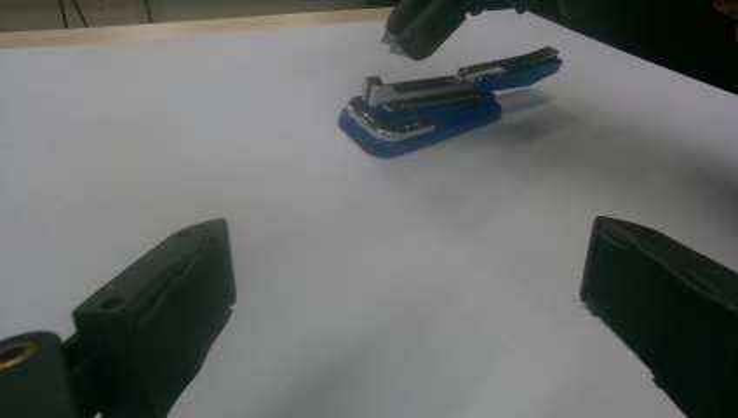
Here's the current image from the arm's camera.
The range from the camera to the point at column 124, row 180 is 20.4 centimetres.
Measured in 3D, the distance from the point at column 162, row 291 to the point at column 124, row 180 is 17.4 centimetres.
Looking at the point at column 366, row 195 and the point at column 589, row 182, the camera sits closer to the point at column 366, row 195.
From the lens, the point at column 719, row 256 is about 22.9 centimetres away.
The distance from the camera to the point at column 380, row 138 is 24.7 centimetres.
